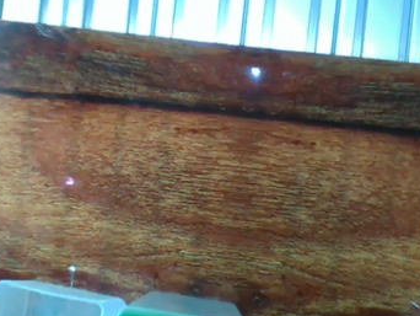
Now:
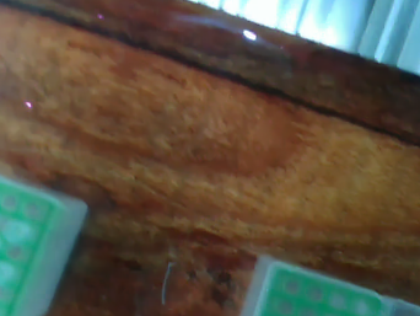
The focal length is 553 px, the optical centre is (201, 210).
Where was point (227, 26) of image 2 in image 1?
[347, 71]
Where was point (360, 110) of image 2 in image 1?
out of view
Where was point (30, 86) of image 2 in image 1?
[144, 186]
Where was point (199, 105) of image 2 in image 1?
[336, 166]
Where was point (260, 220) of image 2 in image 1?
out of view
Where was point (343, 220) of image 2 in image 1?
out of view
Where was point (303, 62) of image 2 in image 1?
out of view
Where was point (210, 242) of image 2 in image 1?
out of view
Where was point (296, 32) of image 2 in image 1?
out of view
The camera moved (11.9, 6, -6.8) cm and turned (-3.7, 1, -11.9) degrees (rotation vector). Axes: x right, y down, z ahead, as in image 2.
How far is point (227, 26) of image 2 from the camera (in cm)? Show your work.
Match in image 1: (347, 71)
Lens distortion: small
With the camera's turn undone = (347, 71) rotated by (3.7, -1, 11.9) degrees = (369, 66)
Shift in x = 369 - 227 = 142 px
Pixels from centre = 369 - 201 = 168 px
Depth = (focal length * move right - pixels from centre * move ahead) / shift = (553 * 11.9 - 168 * (-6.8)) / 142 = (6580.7 - (-1142.4)) / 142 = 7723.1 / 142 = 54.4 cm
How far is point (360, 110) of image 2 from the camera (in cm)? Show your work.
Match in image 1: out of view, so can't triangulate
Depth ~ 54.2 cm
